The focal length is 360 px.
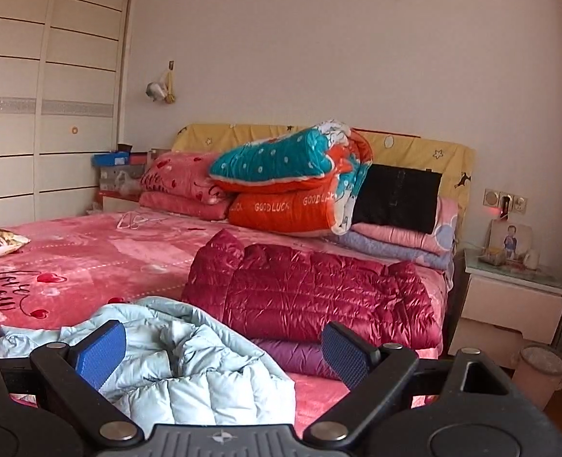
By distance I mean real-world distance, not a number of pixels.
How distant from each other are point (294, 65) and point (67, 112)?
157.5cm

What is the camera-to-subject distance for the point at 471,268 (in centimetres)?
141.3

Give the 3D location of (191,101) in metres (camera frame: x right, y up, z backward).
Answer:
(-0.559, 0.832, -2.180)

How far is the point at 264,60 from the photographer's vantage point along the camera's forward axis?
1.921 m

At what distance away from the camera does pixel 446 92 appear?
150.9cm

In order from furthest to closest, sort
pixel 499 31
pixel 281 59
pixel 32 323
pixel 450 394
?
1. pixel 281 59
2. pixel 499 31
3. pixel 32 323
4. pixel 450 394

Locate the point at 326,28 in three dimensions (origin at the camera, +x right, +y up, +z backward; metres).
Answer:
(0.266, 1.082, -1.728)

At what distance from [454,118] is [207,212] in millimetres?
1232

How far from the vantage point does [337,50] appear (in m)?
1.725

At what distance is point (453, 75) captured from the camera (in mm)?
1477

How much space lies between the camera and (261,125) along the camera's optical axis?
1903mm

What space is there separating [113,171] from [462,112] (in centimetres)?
215.4

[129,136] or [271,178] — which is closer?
[271,178]

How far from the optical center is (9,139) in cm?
175.1

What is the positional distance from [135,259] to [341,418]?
870mm

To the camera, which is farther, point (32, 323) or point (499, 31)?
point (499, 31)

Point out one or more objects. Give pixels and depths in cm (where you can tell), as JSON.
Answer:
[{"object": "white nightstand", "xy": [508, 299], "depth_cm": 133.5}, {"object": "bin", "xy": [541, 373]}, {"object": "folded dark red puffer jacket", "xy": [318, 299]}]

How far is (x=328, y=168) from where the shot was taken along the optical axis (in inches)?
49.42
